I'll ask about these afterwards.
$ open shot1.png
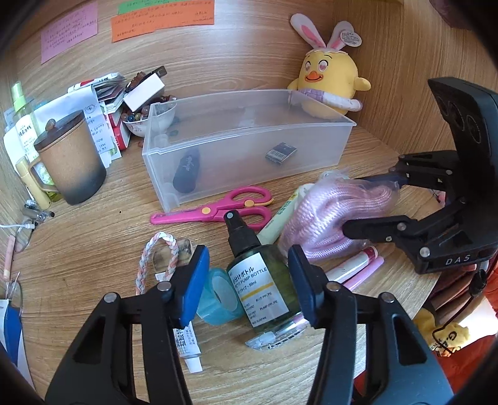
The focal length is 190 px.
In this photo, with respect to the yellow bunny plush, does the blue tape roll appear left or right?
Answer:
Left
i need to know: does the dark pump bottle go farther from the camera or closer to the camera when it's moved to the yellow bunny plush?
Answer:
Farther
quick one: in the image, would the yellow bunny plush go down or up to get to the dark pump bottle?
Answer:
Down
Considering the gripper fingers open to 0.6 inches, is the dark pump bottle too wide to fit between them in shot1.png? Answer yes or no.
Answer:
Yes
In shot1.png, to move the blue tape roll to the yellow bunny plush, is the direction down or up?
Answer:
Up
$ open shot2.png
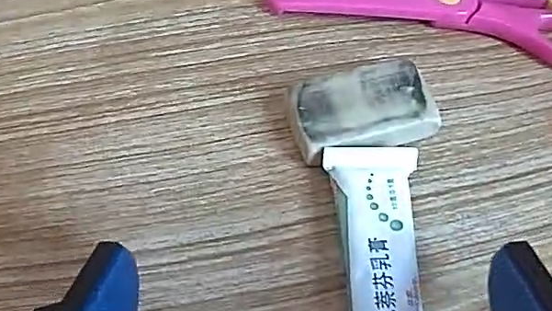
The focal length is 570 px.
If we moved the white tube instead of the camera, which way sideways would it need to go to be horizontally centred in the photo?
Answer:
Left
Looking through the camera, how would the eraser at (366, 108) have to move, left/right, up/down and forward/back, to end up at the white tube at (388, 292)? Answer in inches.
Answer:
0.1 inches right, 1.6 inches down and 1.4 inches back
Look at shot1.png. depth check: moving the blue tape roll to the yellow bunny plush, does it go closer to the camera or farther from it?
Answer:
Farther
